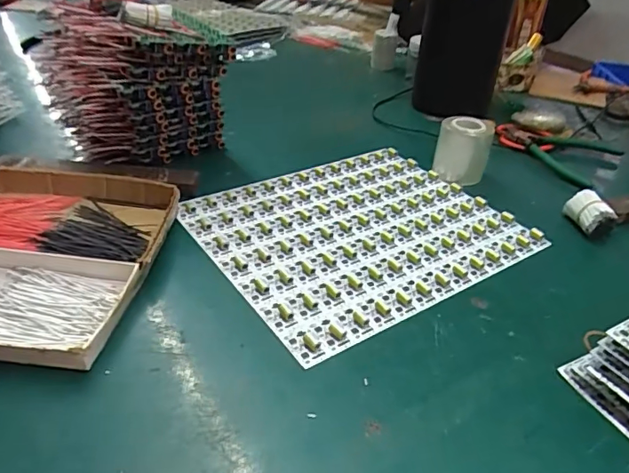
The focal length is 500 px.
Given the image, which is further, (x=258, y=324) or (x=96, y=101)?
(x=96, y=101)

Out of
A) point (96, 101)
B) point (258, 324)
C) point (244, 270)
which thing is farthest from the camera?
point (96, 101)

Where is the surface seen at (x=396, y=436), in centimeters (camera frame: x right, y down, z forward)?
(4.9, 12.1, 30.2)

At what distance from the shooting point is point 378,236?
18.35 inches

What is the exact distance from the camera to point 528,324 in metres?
0.384

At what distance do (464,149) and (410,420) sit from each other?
0.328 m

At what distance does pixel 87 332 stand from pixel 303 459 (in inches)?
6.63

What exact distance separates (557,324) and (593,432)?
0.092 metres

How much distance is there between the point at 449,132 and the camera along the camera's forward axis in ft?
1.793

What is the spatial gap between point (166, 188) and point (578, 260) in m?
0.388

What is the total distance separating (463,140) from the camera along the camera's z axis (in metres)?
0.539

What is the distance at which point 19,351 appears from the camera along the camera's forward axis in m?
0.315

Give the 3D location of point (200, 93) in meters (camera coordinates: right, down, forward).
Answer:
(-0.120, -0.150, 0.527)

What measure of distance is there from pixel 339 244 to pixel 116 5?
0.312 metres

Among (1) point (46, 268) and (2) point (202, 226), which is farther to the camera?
(2) point (202, 226)

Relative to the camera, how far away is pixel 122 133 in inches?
20.67

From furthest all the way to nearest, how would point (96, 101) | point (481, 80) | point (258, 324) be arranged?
1. point (481, 80)
2. point (96, 101)
3. point (258, 324)

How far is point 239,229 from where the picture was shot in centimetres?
46.2

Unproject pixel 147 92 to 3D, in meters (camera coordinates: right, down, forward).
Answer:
(-0.163, -0.139, 0.488)

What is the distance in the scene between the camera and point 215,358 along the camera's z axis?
0.341 metres

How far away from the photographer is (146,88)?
0.485 m

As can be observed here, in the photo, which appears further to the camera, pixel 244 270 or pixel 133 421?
pixel 244 270

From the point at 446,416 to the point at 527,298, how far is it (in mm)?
145
